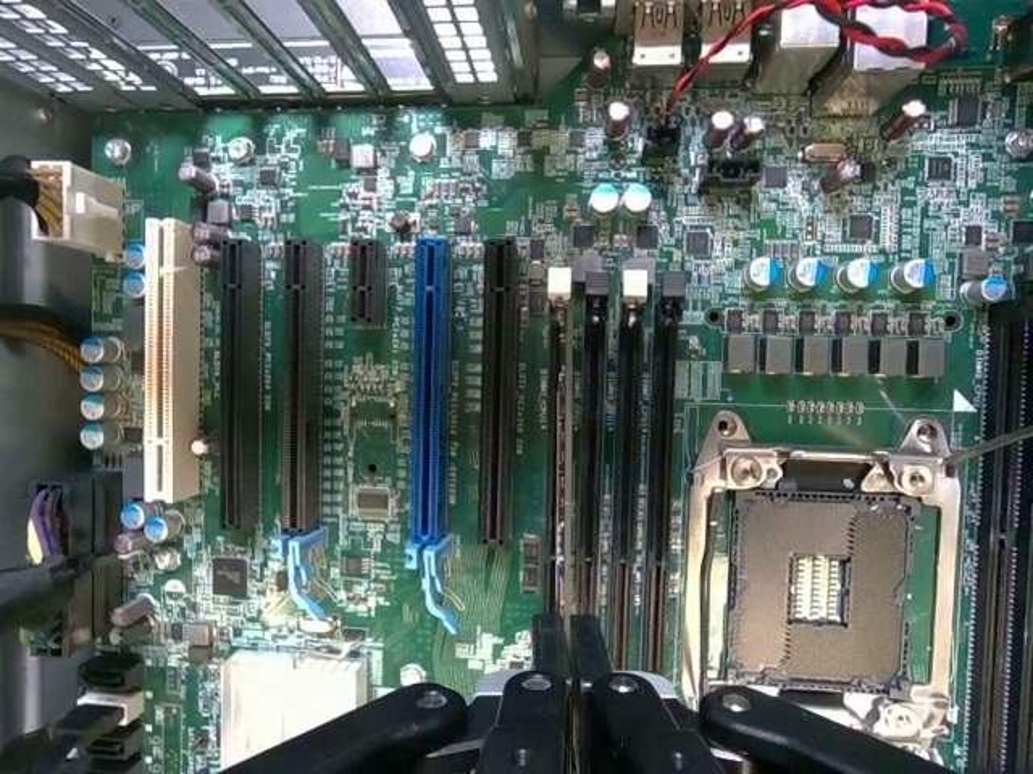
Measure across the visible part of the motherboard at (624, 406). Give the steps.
Physical size ≈ 27.0 cm
Edges: (90, 409), (986, 404)
Apparent size = √((986 - 90)² + (409 - 404)²) = 896 px
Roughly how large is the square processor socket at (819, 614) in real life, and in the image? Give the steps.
Physical size ≈ 5.7 cm
Edges: (816, 687), (826, 495)
Apparent size = √((826 - 816)² + (687 - 495)²) = 192 px
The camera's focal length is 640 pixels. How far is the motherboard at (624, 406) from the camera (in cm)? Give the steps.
Depth = focal length · physical size / apparent size = 640 · 27.0 / 896 = 19.3 cm
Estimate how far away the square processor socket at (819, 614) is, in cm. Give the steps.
Depth = focal length · physical size / apparent size = 640 · 5.7 / 192 = 19.0 cm
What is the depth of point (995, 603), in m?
0.180
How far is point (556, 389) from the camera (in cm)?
19.1
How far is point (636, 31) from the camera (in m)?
0.171
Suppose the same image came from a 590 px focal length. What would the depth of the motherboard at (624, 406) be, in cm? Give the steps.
Depth = focal length · physical size / apparent size = 590 · 27.0 / 896 = 17.8 cm
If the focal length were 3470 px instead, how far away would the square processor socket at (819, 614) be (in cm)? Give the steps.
Depth = focal length · physical size / apparent size = 3470 · 5.7 / 192 = 103.0 cm
